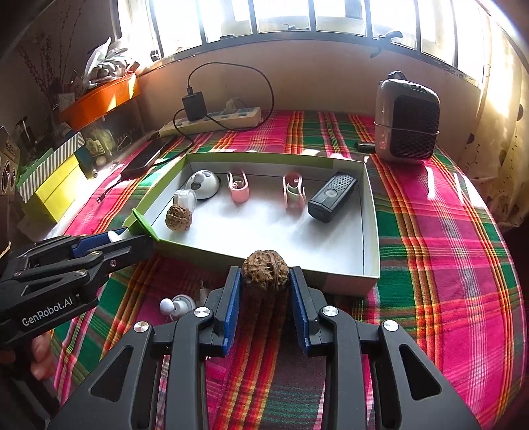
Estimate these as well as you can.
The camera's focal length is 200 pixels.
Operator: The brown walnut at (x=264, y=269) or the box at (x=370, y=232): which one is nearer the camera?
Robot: the brown walnut
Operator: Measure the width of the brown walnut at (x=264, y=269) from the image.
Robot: roughly 3 cm
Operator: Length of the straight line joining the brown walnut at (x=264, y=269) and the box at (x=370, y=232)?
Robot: roughly 11 cm
